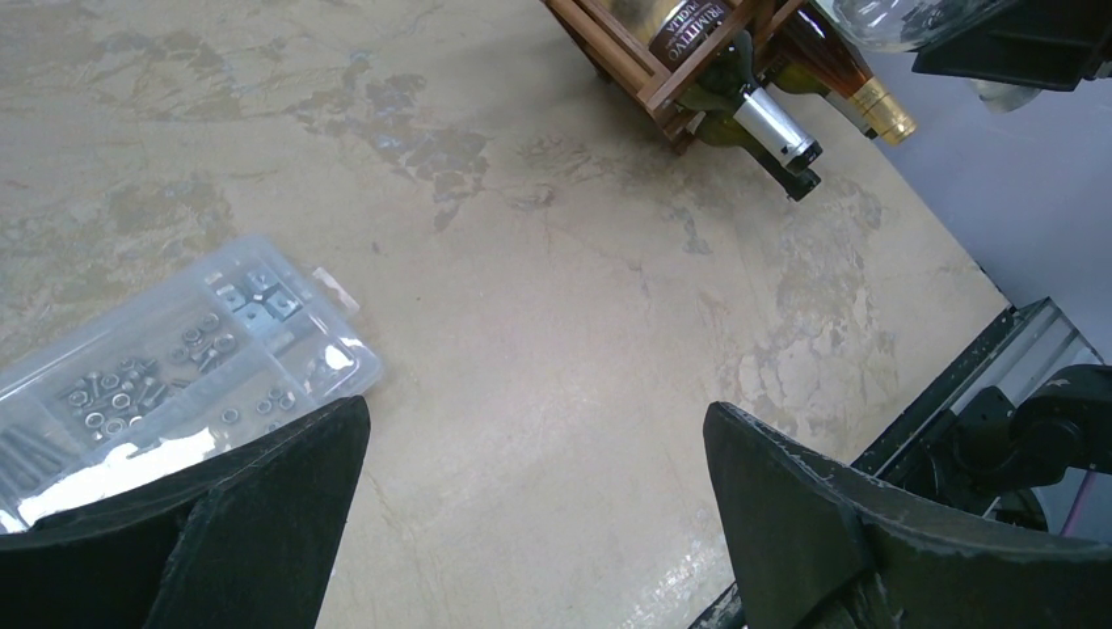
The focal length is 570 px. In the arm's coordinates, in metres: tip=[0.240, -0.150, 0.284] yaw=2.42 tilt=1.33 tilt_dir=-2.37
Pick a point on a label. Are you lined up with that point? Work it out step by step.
Label: pixel (685, 39)
Going straight down, the gripper lands at: (434, 532)
Gap right in the image ≈ 0.124 m
Gap up in the image ≈ 0.312 m
Image right, in the arm's axes = (cos(yaw), sin(yaw)) = (cos(2.42), sin(2.42)) = (-0.751, 0.661)
Image up, in the arm's axes = (-sin(yaw), cos(yaw)) = (-0.661, -0.751)
Move = gap right × image right + gap up × image up = 0.124 × (-0.751, 0.661) + 0.312 × (-0.661, -0.751) = (-0.299, -0.152) m
New position = tip + move = (0.240, -0.150) + (-0.299, -0.152) = (-0.059, -0.302) m
Length of the move = √((-0.299)² + (-0.152)²) = 0.335 m
Lined up (within 0.02 m)? 0.335 ≥ 0.02, so no
